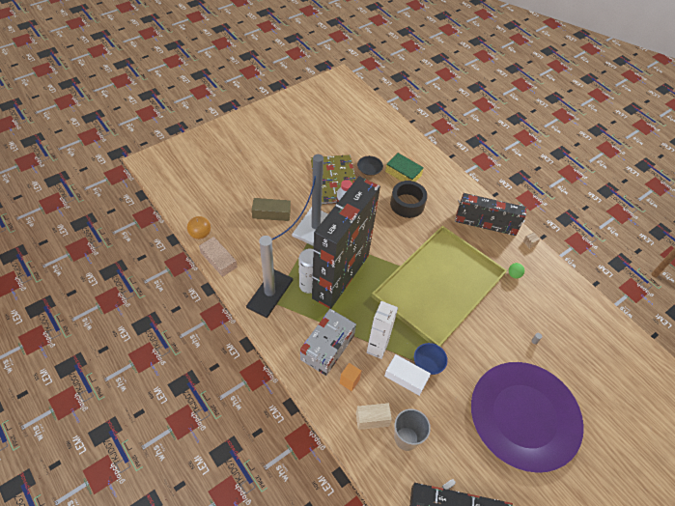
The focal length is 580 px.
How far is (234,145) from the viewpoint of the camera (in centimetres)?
180.7

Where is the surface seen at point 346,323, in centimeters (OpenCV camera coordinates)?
(2.1, 17.0, 139.3)

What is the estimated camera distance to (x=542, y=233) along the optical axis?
2.59 m

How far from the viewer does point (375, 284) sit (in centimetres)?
154.1

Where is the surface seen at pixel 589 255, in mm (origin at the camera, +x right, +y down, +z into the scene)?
(1106, 10, 2536)

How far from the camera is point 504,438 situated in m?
1.32

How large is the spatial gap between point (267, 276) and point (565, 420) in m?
0.78

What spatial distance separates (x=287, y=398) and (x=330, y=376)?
0.76m

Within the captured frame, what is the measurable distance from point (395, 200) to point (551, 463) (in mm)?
782

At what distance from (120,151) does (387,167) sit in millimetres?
1556

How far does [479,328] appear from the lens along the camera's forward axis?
1.48 metres

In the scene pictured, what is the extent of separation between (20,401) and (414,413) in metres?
1.50

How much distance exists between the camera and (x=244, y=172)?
174.5cm

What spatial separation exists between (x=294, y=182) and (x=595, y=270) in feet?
4.86

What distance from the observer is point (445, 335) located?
4.794 feet

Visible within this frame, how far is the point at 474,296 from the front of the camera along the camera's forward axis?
1531mm

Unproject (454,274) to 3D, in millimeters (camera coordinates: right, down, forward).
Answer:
(317, 59, 1568)

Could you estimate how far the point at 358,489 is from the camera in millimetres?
1249
